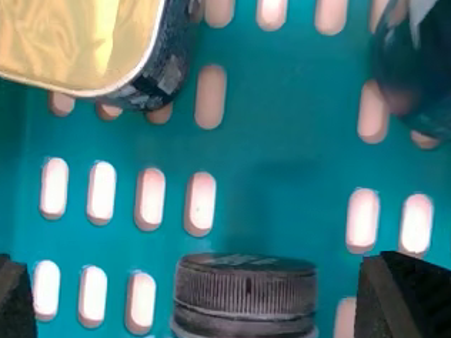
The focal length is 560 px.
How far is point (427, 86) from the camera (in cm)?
13.6
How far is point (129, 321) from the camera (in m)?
0.199
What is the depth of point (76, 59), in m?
0.146
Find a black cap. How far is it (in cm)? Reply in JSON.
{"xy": [243, 298], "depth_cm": 13.7}
